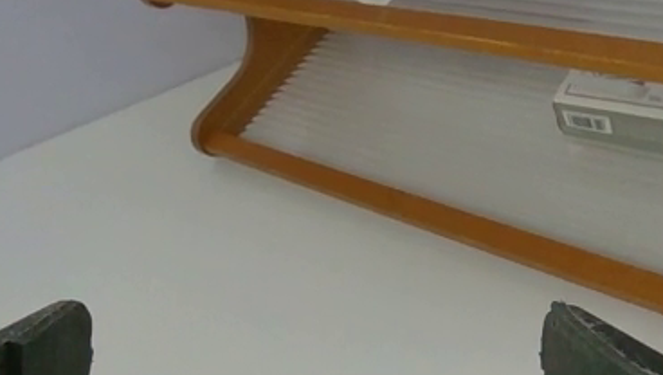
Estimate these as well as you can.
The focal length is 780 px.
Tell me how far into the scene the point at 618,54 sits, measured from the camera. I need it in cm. Depth: 36.7 centimetres.
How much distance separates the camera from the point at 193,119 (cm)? 75.4 centimetres, roughly.
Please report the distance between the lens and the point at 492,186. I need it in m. That's 0.542 metres.
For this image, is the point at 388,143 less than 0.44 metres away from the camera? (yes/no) no
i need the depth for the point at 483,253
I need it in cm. Looks like 52.0 centimetres.
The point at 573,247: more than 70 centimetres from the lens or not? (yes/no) no
